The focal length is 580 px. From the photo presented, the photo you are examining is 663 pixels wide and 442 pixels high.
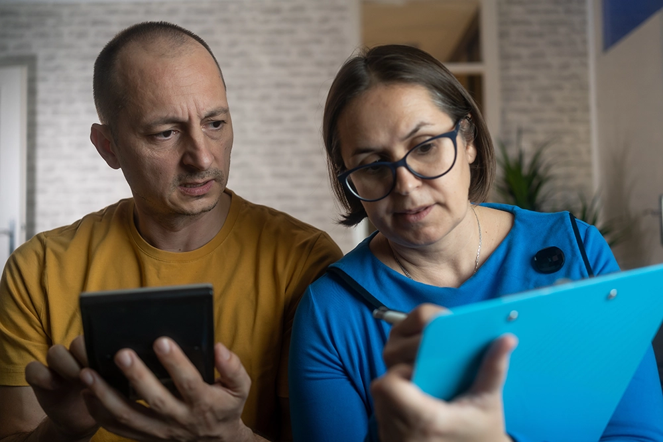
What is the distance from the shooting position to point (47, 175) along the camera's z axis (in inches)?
215

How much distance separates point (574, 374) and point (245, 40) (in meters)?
5.25

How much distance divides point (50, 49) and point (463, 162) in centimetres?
550

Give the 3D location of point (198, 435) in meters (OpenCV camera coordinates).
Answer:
(-0.22, 0.35, 0.93)

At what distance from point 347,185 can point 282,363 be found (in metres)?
0.49

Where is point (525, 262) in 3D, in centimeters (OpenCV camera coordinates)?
(39, 8, 116)

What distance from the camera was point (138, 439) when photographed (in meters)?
0.94

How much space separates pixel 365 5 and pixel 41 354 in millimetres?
4917

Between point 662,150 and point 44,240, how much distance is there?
3659mm

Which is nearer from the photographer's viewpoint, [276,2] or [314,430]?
[314,430]

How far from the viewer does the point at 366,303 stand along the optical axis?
1.17 m

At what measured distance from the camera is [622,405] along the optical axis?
101 cm

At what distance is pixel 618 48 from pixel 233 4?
3437mm

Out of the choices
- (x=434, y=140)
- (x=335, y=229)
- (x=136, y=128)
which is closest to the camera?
(x=434, y=140)

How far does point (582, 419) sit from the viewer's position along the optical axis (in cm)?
88

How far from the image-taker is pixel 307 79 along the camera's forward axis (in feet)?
18.1

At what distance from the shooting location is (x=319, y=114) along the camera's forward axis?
541cm

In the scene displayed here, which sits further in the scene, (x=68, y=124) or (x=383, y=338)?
(x=68, y=124)

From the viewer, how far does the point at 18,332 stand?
139cm

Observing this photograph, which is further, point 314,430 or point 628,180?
point 628,180

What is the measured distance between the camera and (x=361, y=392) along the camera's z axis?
3.76ft

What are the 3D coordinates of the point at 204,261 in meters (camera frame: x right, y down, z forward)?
(-0.31, 0.10, 1.43)

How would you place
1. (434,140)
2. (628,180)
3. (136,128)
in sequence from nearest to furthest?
(434,140) < (136,128) < (628,180)
